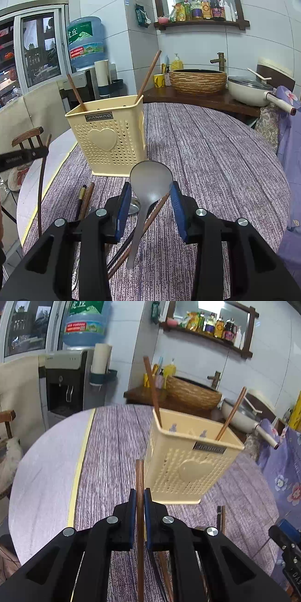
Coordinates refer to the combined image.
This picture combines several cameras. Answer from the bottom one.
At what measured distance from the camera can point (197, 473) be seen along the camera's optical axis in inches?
8.23

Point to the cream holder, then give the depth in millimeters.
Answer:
[189, 469], 202 millimeters

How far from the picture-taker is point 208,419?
28.55 inches

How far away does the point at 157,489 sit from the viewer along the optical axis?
0.762ft

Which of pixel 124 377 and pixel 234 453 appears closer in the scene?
pixel 234 453

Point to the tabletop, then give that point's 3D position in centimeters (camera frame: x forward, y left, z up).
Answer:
(112, 448), at (35.4, 9.6, 0.7)

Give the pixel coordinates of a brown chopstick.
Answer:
(139,476)

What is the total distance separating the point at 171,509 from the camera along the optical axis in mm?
254

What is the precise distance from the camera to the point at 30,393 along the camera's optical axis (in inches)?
22.74

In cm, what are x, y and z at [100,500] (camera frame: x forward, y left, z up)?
(23.4, 8.9, -8.9)

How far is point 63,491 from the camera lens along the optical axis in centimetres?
22.3

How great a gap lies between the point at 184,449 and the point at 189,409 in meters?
0.66

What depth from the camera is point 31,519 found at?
0.16 metres

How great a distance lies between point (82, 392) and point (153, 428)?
66.3 cm

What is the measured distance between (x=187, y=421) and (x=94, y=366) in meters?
0.64

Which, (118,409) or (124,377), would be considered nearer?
(118,409)

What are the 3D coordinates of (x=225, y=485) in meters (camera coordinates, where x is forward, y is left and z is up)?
(0.342, -0.207, -0.089)

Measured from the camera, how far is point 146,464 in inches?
9.40

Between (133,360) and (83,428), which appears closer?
(83,428)

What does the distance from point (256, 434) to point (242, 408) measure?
0.18 metres
